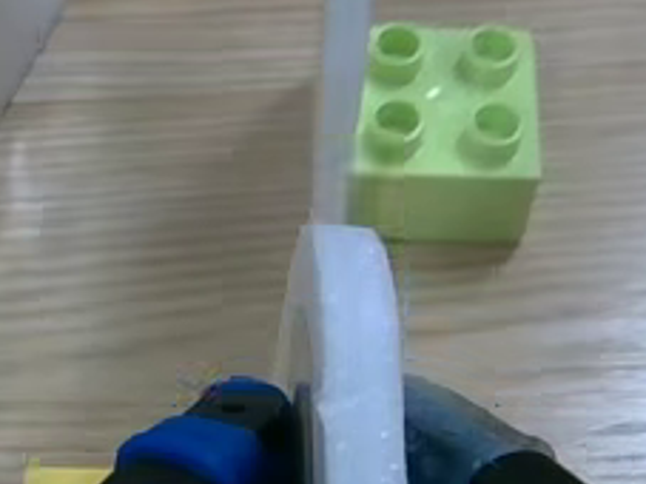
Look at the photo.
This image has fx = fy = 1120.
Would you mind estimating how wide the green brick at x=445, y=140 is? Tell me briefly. The green brick at x=445, y=140 is roughly 3.0 cm across.
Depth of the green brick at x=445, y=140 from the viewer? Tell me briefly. The green brick at x=445, y=140 sits 18.3 cm from the camera.
